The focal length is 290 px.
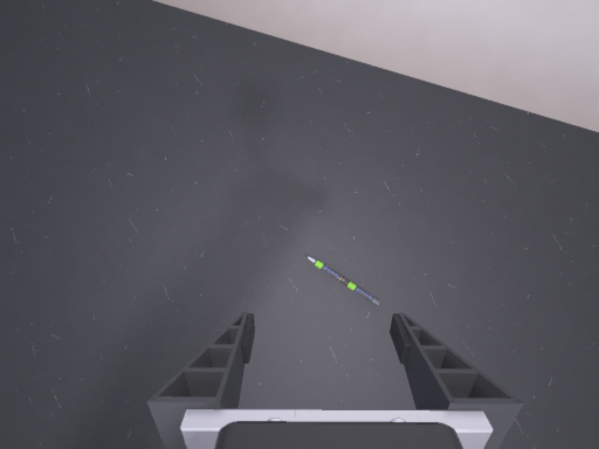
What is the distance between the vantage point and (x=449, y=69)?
62.6 centimetres

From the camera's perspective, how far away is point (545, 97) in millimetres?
611

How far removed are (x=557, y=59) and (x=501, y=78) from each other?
0.304ft

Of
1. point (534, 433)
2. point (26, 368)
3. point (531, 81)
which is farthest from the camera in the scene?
point (531, 81)

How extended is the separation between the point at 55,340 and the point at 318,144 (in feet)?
1.492

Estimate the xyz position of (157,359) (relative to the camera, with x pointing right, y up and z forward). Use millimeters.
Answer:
(-189, -180, 381)

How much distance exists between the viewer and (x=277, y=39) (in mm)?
456

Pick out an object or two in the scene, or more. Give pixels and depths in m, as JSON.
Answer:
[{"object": "pen", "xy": [344, 281], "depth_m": 0.384}]

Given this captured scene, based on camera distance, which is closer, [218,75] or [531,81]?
[218,75]

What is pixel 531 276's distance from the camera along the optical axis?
388mm

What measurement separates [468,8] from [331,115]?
12.82 inches

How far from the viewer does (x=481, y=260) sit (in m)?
0.393

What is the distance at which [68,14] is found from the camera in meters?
0.472

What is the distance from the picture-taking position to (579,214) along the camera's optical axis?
0.400 metres

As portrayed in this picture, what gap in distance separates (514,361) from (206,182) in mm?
481

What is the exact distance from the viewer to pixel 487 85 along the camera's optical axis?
2.079 ft

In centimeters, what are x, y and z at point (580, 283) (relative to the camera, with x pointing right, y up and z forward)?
(37.8, -7.9, 38.5)

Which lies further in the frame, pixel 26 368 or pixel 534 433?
pixel 26 368
